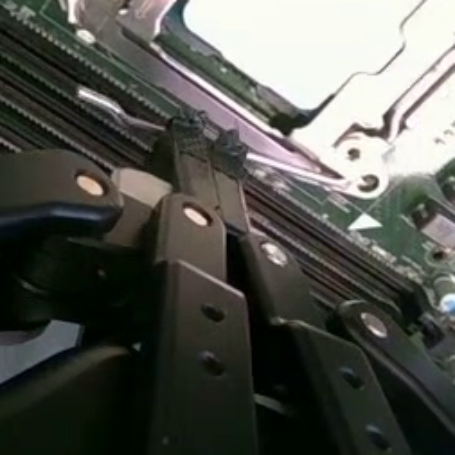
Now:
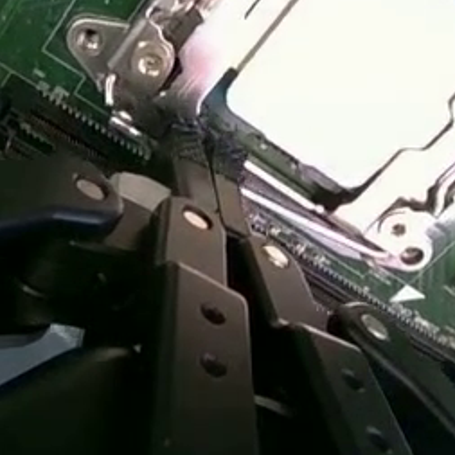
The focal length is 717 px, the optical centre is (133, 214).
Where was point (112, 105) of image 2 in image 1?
[75, 24]
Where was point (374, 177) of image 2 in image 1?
[329, 100]
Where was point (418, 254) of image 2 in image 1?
[374, 181]
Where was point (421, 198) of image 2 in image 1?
[376, 124]
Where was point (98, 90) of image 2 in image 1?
[62, 9]
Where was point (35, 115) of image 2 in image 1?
[0, 32]
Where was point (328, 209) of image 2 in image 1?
[285, 133]
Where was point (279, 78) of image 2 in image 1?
out of view
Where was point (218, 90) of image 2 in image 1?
[176, 9]
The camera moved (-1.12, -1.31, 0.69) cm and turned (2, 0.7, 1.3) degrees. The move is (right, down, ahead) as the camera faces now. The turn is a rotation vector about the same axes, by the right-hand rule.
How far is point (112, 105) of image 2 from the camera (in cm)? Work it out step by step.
Same point in image 1: (75, 24)
Lens distortion: small
With the camera's turn undone = (75, 24) rotated by (-2, -0.7, -1.3) degrees = (63, 52)
Disparity in y = 52 - 105 = -53 px
Pixels from centre = 52 - 214 = -162 px
Depth = (focal length * move down - pixels from centre * move ahead) / disparity = (717 * (-1.31) - (-162) * 0.69) / (-53) = (-939.27 - (-111.78)) / (-53) = -827.49 / (-53) = 15.6 cm
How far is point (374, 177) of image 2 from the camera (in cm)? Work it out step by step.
Same point in image 1: (329, 100)
Lens distortion: small
With the camera's turn undone = (329, 100) rotated by (-2, -0.7, -1.3) degrees = (316, 122)
Disparity in x = 316 - 374 = -58 px
Pixels from centre = 316 - 133 = 183 px
Depth = (focal length * move right - pixels from centre * move ahead) / disparity = (717 * (-1.12) - 183 * 0.69) / (-58) = (-803.04 - 126.27) / (-58) = -929.31 / (-58) = 16.0 cm
